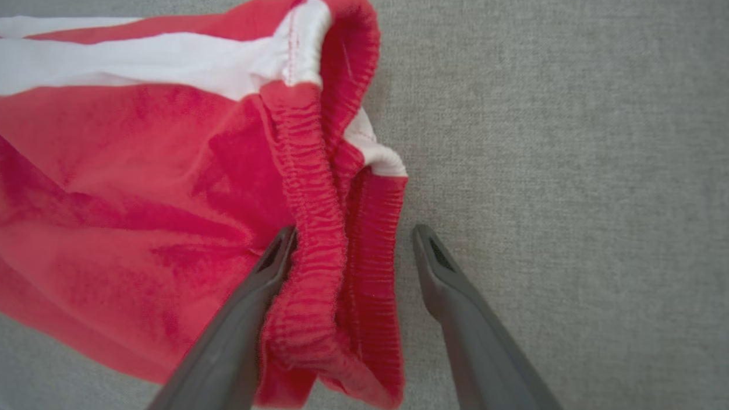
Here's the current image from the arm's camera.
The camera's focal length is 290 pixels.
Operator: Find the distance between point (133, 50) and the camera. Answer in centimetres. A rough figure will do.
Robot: About 11 centimetres.
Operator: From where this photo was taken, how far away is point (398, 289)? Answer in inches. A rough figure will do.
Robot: About 4 inches from the camera.
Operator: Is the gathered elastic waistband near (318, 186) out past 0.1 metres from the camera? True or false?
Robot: False
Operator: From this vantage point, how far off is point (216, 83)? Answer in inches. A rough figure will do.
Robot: Its depth is about 4 inches.
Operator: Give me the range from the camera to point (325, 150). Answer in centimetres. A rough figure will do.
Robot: I'd say 9 centimetres.
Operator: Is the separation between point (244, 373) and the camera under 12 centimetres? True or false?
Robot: True
